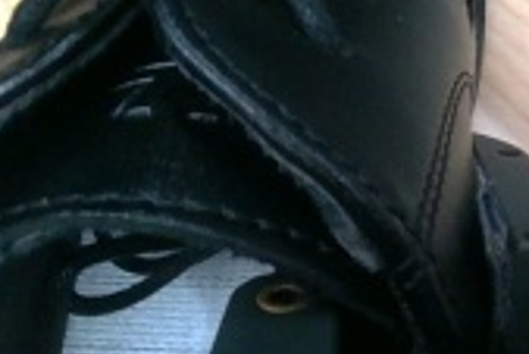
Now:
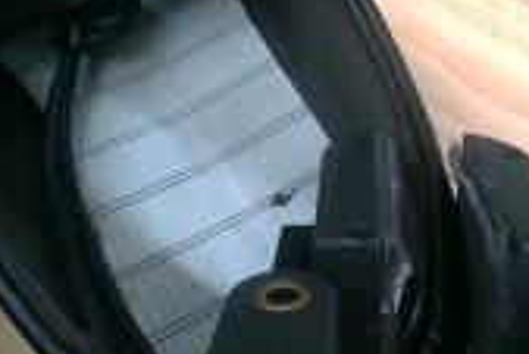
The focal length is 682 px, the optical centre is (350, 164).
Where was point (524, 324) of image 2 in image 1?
on the gripper
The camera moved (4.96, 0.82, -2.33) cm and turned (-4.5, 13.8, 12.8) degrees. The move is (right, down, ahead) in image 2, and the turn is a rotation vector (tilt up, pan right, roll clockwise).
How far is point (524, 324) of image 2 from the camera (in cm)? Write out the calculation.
Same point in image 1: it moves with the camera, so can't triangulate
Depth by eye ≈ 8.1 cm
